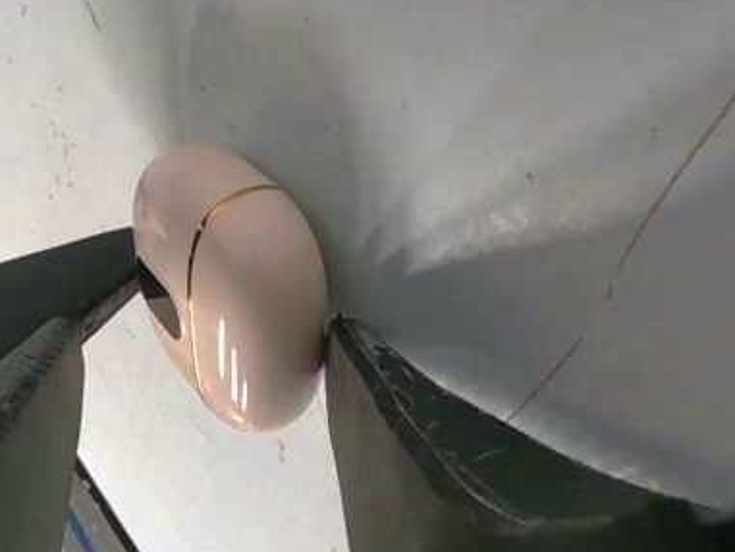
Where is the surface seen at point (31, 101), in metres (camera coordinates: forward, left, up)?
(0.221, 0.095, 0.049)

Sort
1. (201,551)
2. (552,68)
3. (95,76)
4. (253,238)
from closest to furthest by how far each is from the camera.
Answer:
1. (552,68)
2. (253,238)
3. (95,76)
4. (201,551)

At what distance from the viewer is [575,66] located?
99mm

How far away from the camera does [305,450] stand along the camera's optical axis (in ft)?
0.62

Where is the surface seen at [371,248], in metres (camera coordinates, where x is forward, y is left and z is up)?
(0.140, 0.000, 0.005)

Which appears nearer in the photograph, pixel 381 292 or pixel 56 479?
pixel 56 479

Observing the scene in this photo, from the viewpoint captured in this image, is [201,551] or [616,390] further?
[201,551]

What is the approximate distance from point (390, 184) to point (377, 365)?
0.093 ft

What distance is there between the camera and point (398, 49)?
0.12 meters

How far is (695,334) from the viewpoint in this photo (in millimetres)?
105

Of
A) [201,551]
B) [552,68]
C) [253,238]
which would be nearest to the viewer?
[552,68]

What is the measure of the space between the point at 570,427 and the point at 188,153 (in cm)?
7.9

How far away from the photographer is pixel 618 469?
4.85 inches

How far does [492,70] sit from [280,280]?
0.05 meters

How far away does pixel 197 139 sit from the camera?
0.17 metres

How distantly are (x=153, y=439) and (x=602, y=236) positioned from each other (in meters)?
0.20

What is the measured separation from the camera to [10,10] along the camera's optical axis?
20.4 centimetres

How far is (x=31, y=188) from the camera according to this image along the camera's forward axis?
25.2 cm

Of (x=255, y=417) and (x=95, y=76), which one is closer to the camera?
(x=255, y=417)

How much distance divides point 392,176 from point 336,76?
0.057 ft

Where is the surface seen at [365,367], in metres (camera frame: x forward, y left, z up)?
(0.122, 0.001, -0.013)

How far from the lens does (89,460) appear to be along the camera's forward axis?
347 millimetres

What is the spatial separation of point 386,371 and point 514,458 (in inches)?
1.24
